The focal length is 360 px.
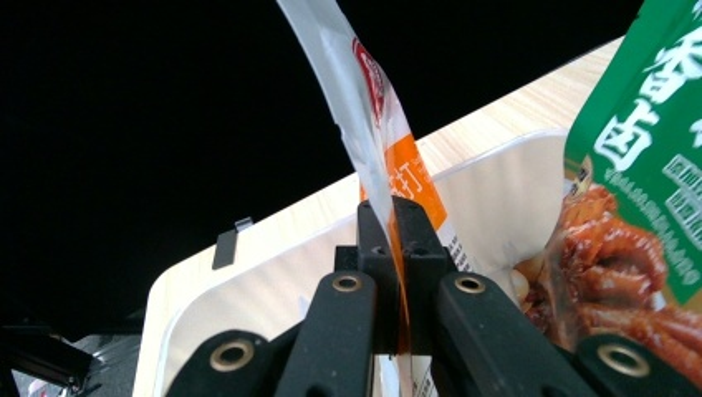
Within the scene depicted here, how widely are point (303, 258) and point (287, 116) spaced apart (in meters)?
0.662

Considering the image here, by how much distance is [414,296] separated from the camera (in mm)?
76

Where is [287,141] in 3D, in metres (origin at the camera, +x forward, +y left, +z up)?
(0.851, 0.150, 0.135)

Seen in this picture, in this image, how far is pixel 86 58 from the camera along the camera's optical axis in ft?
2.135

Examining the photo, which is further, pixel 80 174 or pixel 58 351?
pixel 58 351

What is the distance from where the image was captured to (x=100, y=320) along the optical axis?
102.3cm

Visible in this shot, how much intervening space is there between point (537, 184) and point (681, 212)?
0.310 feet

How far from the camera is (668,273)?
0.112 metres

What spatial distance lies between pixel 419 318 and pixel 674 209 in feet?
0.327

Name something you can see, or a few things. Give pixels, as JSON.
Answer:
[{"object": "white-and-orange snack packet", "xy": [381, 124]}]

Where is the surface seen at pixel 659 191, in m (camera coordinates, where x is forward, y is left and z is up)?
(0.122, -0.106, 0.003)

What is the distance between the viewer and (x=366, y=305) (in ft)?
0.212

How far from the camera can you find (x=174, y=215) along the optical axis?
88.6 cm

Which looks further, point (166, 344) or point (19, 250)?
point (19, 250)

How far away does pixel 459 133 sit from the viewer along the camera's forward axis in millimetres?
351

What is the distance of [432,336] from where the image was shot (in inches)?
3.00

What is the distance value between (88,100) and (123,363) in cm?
84.7

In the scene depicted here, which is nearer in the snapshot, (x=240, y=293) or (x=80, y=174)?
(x=240, y=293)
